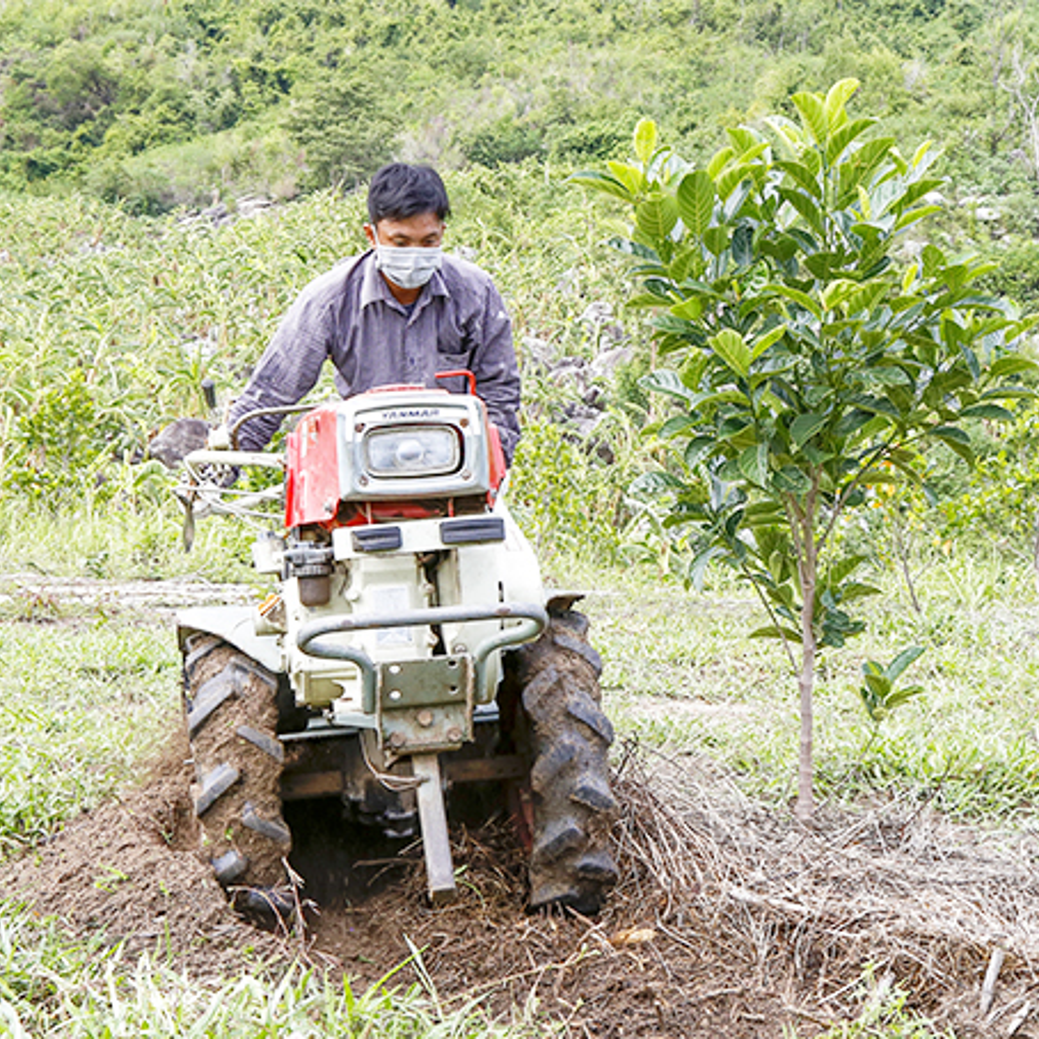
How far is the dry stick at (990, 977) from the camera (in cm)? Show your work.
Opposite edges: (1000, 946), (980, 1017)
Real size ~ 15.5 cm
Apparent size = sqrt((1000 - 980)**2 + (1017 - 946)**2) = 74 px
Focal length ~ 1390 px
Distance from the camera = focal length * real size / apparent size = 1390 * 15.5 / 74 = 291.1 cm
